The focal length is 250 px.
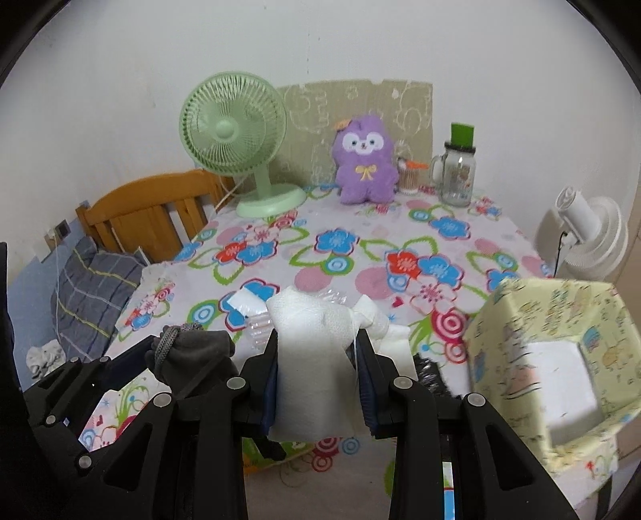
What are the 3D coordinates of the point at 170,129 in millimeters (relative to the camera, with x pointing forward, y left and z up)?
(568, 460, 451)

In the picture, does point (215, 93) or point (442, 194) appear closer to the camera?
point (215, 93)

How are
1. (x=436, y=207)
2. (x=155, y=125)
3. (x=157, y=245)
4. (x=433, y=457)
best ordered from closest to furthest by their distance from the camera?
(x=433, y=457), (x=436, y=207), (x=155, y=125), (x=157, y=245)

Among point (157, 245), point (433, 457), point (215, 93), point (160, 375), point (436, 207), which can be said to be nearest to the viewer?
point (433, 457)

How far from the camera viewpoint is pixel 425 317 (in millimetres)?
271

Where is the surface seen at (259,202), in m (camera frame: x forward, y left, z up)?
(0.545, 0.138, 0.167)

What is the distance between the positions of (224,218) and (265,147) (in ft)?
0.721

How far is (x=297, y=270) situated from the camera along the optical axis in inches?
14.54

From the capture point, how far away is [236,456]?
0.160 feet

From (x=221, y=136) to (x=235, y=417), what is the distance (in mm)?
451

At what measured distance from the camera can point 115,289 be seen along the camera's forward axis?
67.0cm

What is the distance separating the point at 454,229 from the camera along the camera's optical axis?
410mm

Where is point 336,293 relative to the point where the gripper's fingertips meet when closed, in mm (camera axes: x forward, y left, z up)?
(191, -22, 11)

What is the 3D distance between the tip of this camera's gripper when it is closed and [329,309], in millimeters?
31

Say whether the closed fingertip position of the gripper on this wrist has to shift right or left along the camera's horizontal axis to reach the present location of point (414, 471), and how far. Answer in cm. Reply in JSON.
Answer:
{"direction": "right", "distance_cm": 2.1}

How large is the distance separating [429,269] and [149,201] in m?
0.894

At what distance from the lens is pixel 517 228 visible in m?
0.400

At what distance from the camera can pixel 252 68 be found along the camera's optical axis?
45.4cm

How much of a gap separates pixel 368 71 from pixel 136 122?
74.9cm

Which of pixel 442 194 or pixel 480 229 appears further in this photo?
pixel 442 194

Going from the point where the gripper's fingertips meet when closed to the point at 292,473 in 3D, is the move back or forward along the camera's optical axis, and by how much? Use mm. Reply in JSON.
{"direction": "forward", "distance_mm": 28}

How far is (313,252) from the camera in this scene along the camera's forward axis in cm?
40.1

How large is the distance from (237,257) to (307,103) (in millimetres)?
426

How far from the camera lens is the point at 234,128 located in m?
0.366

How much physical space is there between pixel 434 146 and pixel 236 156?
48.4cm

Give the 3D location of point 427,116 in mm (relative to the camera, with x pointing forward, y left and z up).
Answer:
(483, -272, 397)

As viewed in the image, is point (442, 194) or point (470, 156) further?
point (442, 194)
